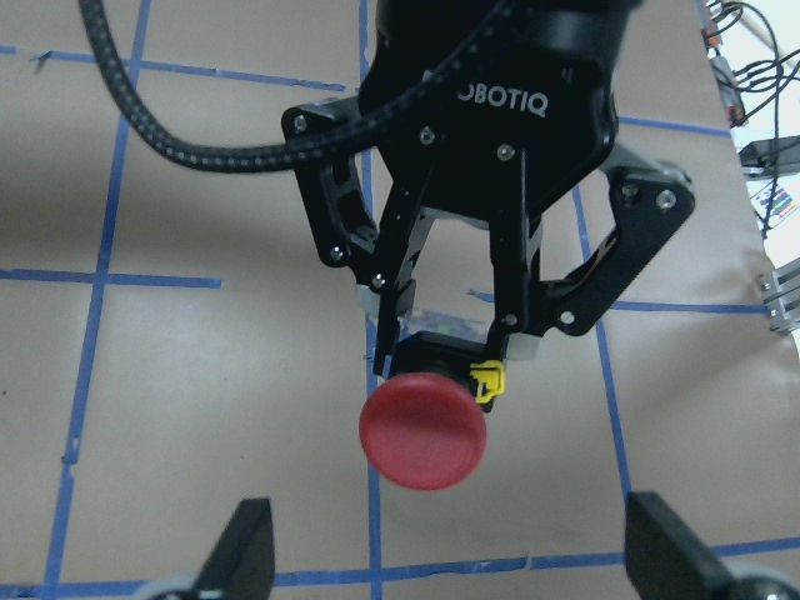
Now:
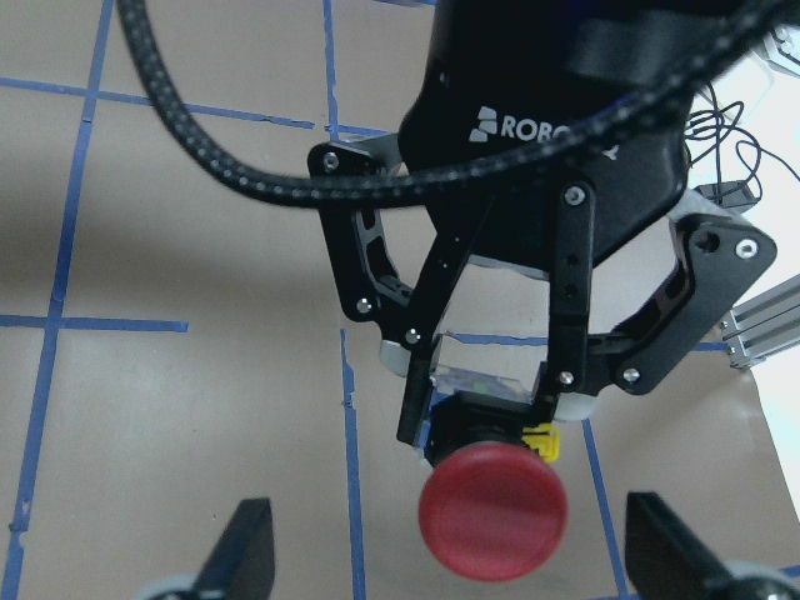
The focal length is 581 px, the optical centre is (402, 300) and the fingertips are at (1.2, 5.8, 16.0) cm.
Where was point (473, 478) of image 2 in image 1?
[402, 401]
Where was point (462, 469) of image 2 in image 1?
[393, 393]
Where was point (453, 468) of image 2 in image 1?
[385, 391]
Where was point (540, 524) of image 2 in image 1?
[460, 442]
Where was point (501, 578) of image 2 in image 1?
[432, 487]
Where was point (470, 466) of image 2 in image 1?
[399, 391]
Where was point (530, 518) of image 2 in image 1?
[452, 436]
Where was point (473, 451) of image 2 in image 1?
[404, 378]
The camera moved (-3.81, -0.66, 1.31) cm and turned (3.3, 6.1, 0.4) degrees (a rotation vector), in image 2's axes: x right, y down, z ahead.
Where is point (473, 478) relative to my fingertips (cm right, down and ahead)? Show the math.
In image 1: (402, 401)
Lens distortion: small
With the camera's turn undone = (402, 401) rotated by (-3.3, -6.1, -0.4) degrees = (340, 437)
Shift in x = 340 − 473 = -133 px
Pixels from centre = 340 − 402 = -62 px
Depth = (focal length × move right − pixels from centre × move ahead) ÷ shift = (581 × (-3.81) − (-62) × 1.31) ÷ (-133) = (-2213.61 − (-81.22)) ÷ (-133) = -2132.39 ÷ (-133) = 16.0 cm
Right of the camera = (x − centre x) × depth ÷ focal length = (473 − 402) × 16.0 ÷ 581 = 2.0 cm
Down from the camera = (y − centre y) × depth ÷ focal length = (478 − 300) × 16.0 ÷ 581 = 4.9 cm
Offset = (right, down, depth) − fingertips = (2.0, 4.9, 16.0) − (1.2, 5.8, 16.0) = (0.8, -0.9, 0.0) cm
Between the fingers? yes
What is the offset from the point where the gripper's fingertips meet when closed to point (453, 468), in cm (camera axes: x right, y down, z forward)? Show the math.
In image 1: (385, 391)
Lens distortion: small
With the camera's turn undone = (385, 391) rotated by (-3.3, -6.1, -0.4) degrees = (323, 427)
Shift in x = 323 − 453 = -130 px
Pixels from centre = 323 − 402 = -79 px
Depth = (focal length × move right − pixels from centre × move ahead) ÷ shift = (581 × (-3.81) − (-79) × 1.31) ÷ (-130) = (-2213.61 − (-103.49)) ÷ (-130) = -2110.12 ÷ (-130) = 16.2 cm
Right of the camera = (x − centre x) × depth ÷ focal length = (453 − 402) × 16.2 ÷ 581 = 1.4 cm
Down from the camera = (y − centre y) × depth ÷ focal length = (468 − 300) × 16.2 ÷ 581 = 4.7 cm
Offset = (right, down, depth) − fingertips = (1.4, 4.7, 16.2) − (1.2, 5.8, 16.0) = (0.2, -1.1, 0.2) cm
Between the fingers? maybe
